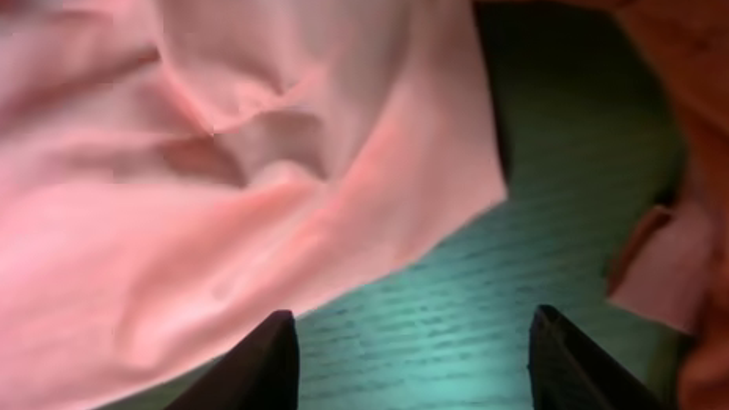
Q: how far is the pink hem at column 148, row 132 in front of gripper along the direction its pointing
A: about 4 in
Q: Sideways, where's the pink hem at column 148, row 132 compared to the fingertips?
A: left 4 in
